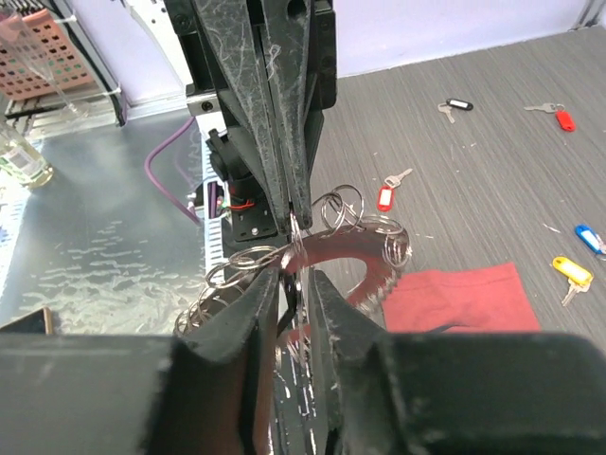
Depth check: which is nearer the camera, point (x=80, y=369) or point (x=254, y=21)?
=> Point (x=80, y=369)
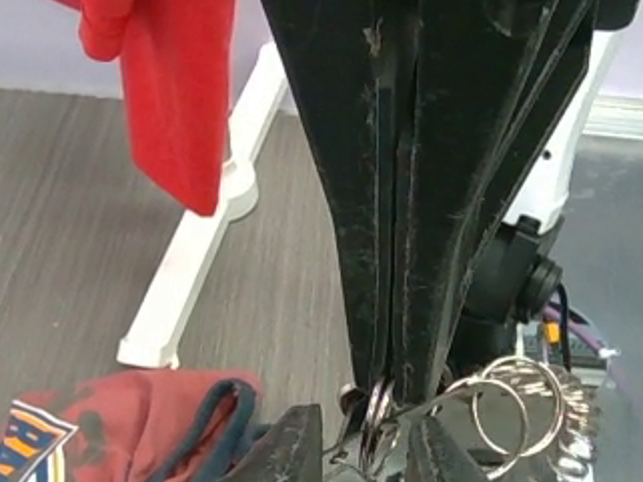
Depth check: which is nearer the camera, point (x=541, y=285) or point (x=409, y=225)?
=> Point (x=409, y=225)
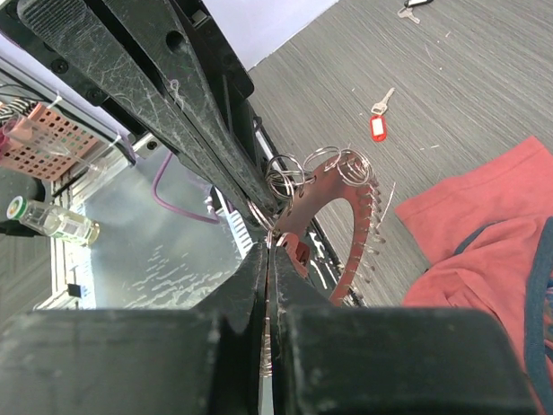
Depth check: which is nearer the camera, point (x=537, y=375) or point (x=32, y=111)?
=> Point (x=537, y=375)
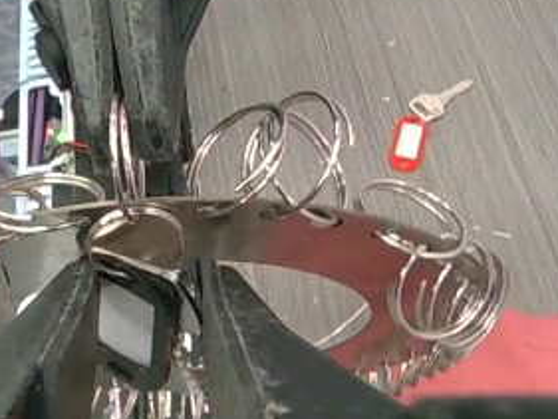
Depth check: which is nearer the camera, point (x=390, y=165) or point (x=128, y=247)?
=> Point (x=128, y=247)
